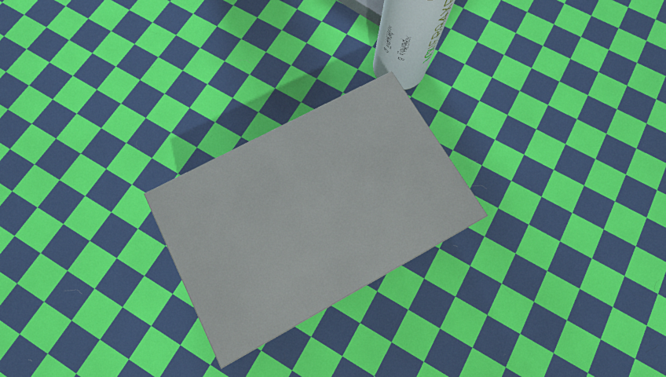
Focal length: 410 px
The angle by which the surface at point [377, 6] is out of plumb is 90 degrees.
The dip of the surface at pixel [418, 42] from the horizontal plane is 90 degrees.
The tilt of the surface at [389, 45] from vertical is 0 degrees.
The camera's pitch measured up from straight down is 16 degrees.
